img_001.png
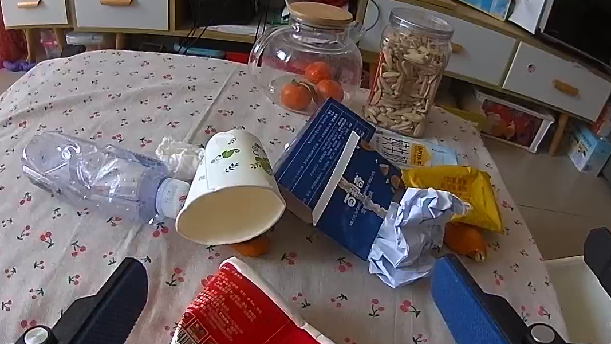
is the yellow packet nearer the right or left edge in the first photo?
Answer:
right
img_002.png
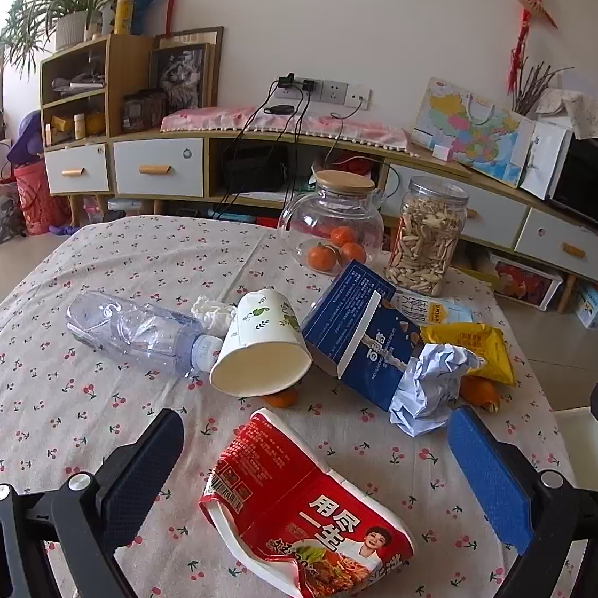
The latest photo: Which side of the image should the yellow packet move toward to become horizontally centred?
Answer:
left
